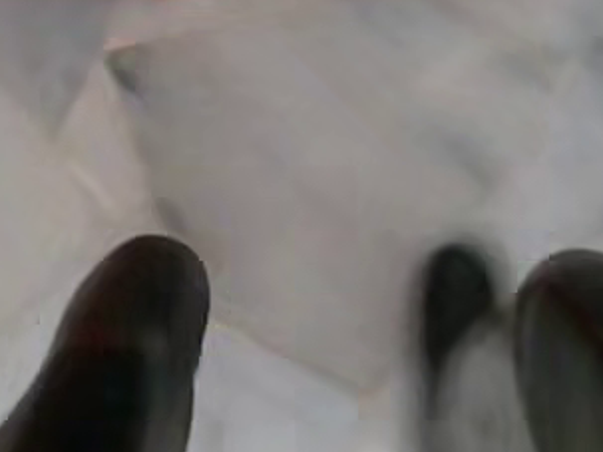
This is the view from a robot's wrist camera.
**Can you tell how far the point at <321, 16> is from the camera, in cm?**
62.8 cm

**Give me the range from the camera to the point at <399, 345>. (in cm)**
64.1 cm

**depth from camera for the point at <22, 174>
(in cm)**
65.3 cm

**Guess how far the point at <508, 100> is from the lens. (in cm)**
62.3 cm

**Can you tell how far the point at <333, 74> is from the camera, in cm?**
63.0 cm

**Does the point at <243, 204> sit beyond the 100 cm mark from the camera? Return a boolean.**
False

**The point at <287, 182> is how far from the camera, in cm?**
63.8 cm

